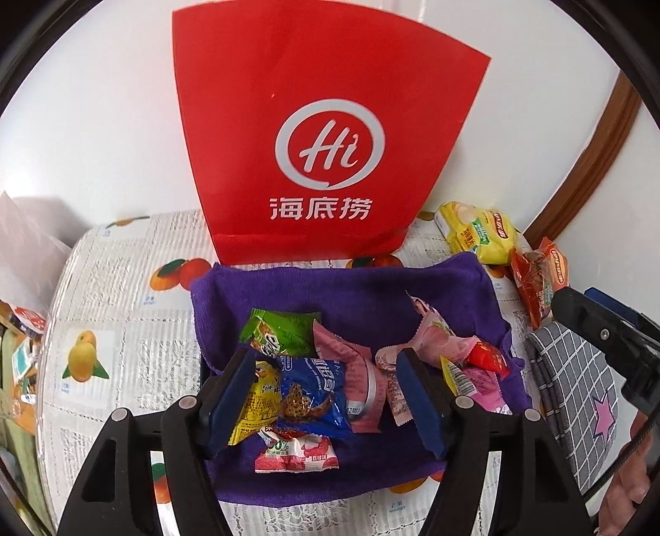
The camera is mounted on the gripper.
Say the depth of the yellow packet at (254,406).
About 15.2 cm.
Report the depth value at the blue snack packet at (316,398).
About 15.9 cm.
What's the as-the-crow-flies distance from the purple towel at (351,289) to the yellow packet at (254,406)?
About 15.7 cm.
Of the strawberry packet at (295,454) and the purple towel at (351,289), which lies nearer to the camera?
The strawberry packet.
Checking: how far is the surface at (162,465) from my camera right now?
About 15.3 cm.
